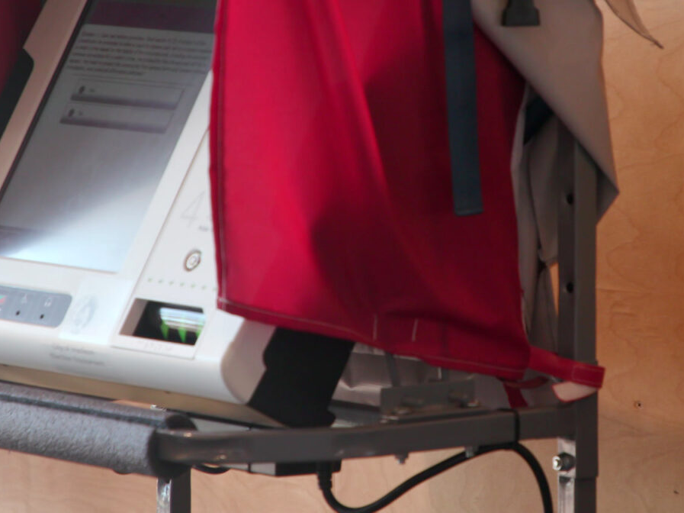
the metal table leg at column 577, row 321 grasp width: 1.0 inches.
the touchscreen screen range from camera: 49.1 inches.
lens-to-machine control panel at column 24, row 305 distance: 46.5 inches.
